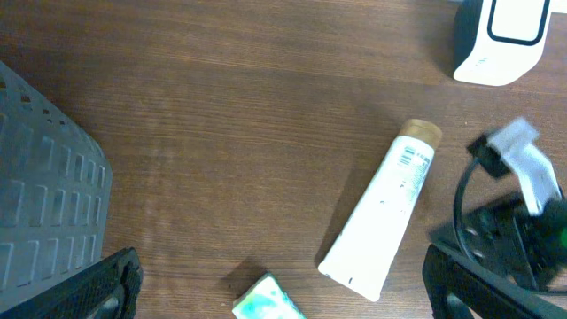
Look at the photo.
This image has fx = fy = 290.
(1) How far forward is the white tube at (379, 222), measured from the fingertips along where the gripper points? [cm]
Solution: 19.2 centimeters
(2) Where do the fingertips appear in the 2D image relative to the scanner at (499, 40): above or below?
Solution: below
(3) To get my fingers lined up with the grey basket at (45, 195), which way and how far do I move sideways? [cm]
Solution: 16.9 centimeters to the left
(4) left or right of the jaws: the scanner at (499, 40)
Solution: right
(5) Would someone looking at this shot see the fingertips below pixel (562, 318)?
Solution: no
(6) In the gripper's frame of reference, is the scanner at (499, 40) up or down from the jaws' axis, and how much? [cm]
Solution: 5.0 centimeters up
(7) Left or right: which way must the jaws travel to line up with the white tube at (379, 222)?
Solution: right
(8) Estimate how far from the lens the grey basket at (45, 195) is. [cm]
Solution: 20.1 centimeters
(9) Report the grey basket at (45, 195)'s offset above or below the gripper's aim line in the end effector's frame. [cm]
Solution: 3.9 centimeters down
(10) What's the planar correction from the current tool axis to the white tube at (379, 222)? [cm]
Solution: 10.8 centimeters to the right / 13.6 centimeters down
